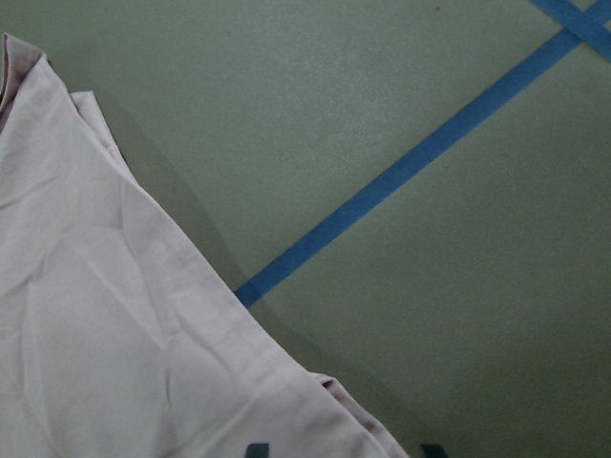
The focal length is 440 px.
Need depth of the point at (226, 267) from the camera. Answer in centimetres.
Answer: 20.1 centimetres.
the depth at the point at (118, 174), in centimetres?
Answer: 22.3 centimetres.
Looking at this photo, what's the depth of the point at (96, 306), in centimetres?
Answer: 21.0 centimetres.
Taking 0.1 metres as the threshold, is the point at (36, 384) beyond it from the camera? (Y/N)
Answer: Y.
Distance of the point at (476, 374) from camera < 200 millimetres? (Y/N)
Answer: Y.
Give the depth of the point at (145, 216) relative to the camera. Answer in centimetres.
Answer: 20.9 centimetres.
